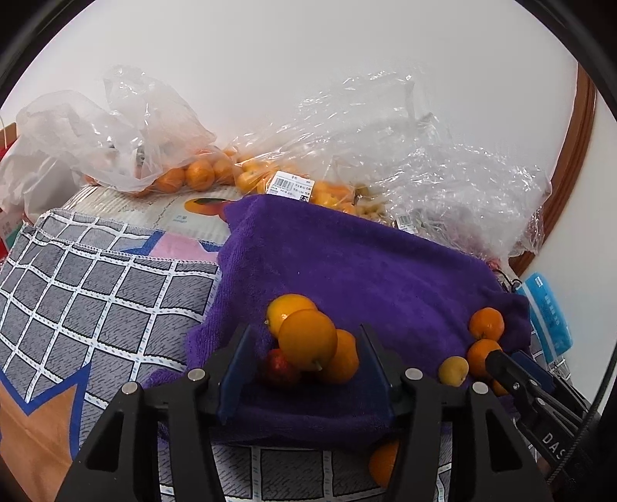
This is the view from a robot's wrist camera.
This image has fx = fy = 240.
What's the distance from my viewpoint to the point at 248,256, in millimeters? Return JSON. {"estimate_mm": 169}
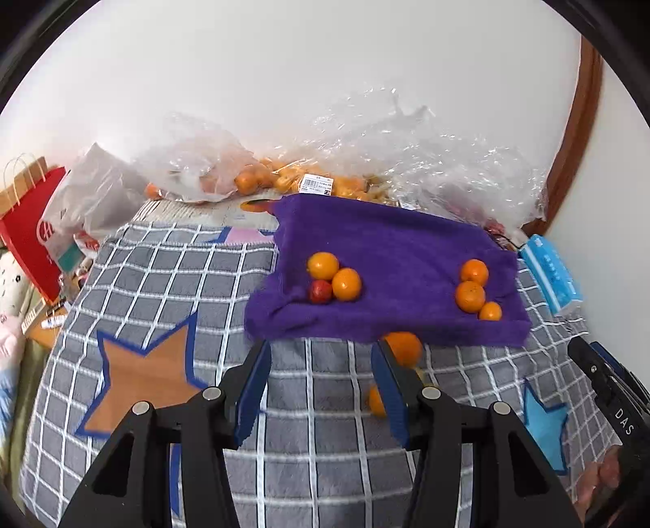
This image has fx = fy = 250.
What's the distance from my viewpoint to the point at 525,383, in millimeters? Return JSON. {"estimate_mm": 218}
